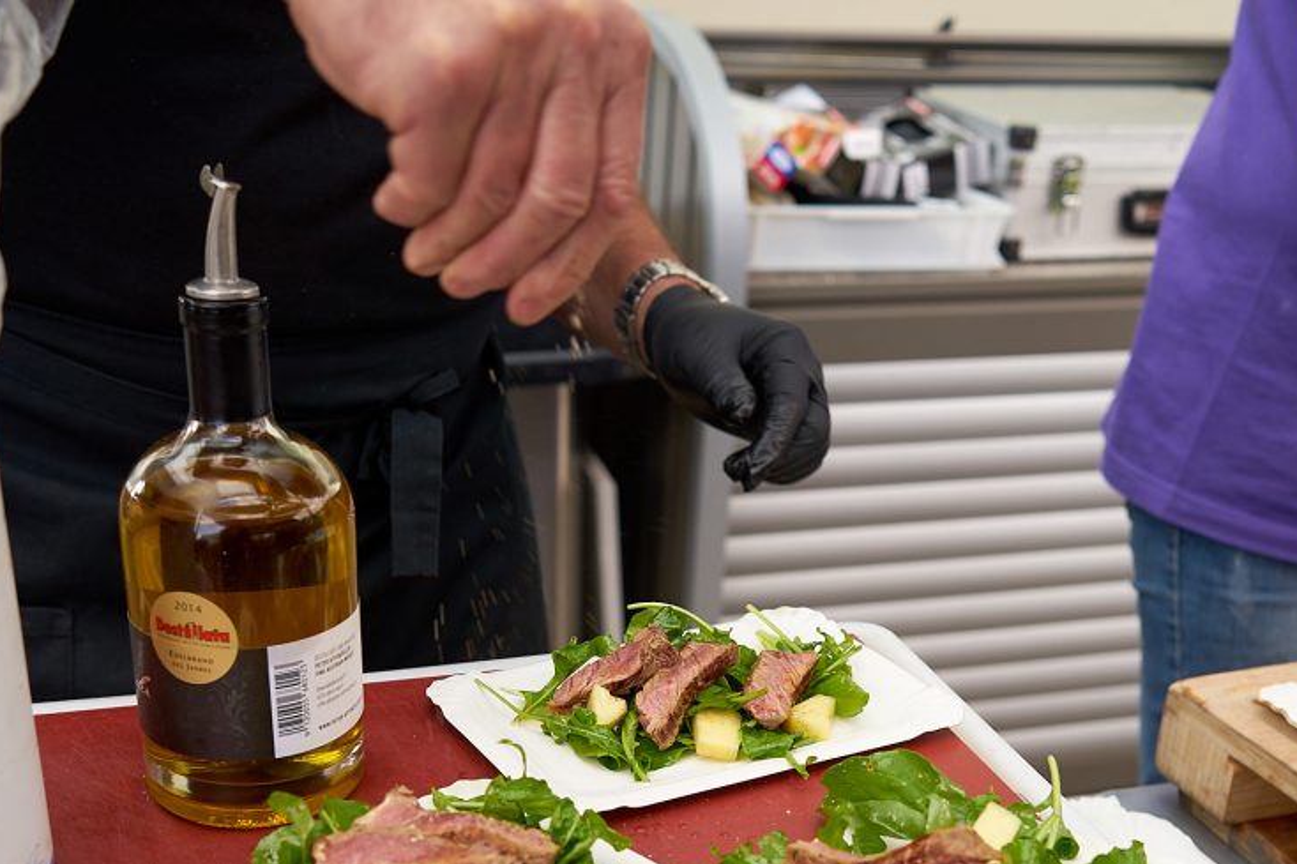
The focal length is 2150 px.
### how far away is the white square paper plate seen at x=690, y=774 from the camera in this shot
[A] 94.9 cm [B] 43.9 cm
A

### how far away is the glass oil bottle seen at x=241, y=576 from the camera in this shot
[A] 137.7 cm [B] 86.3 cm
B

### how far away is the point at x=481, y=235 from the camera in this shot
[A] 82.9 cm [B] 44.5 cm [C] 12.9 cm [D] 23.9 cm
A

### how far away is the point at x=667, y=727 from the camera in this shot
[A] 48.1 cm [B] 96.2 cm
B

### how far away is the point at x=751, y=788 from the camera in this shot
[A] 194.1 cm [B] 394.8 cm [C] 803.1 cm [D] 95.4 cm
D

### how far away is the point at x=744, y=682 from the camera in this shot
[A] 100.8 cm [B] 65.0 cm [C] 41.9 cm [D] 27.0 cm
A

